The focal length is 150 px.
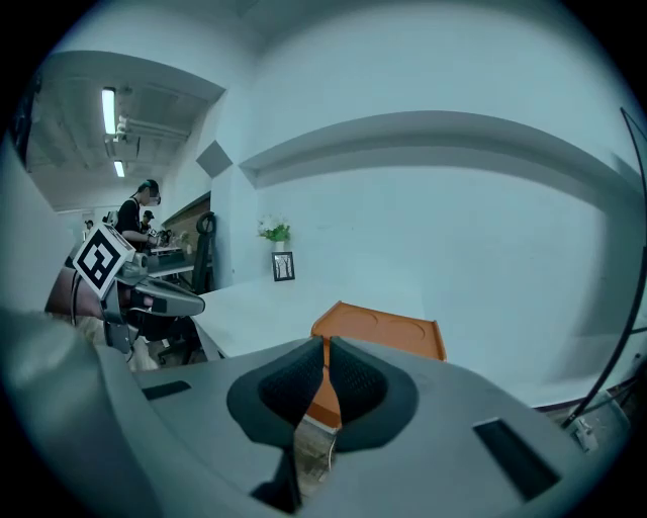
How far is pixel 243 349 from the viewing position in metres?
0.24

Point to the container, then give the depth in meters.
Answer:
(384,331), 0.247 meters

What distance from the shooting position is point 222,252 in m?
0.81

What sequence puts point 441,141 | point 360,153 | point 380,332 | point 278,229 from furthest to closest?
point 278,229
point 360,153
point 441,141
point 380,332

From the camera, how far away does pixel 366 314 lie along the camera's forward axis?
11.90 inches

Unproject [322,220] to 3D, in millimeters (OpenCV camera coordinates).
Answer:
(-16, -165, 634)

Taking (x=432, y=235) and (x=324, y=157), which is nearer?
(x=432, y=235)

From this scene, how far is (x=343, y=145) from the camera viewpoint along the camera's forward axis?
529 mm

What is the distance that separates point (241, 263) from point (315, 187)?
583mm

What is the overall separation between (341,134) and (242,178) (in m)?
0.61

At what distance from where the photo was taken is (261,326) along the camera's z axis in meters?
0.33

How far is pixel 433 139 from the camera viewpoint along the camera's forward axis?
370 mm

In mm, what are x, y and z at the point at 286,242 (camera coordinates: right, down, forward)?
(-204, -85, 757)

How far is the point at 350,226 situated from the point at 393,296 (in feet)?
1.02

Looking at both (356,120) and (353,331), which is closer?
(353,331)

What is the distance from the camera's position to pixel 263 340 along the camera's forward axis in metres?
0.28

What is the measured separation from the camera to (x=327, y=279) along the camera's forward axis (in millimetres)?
669

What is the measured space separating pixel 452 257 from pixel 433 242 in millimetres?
82
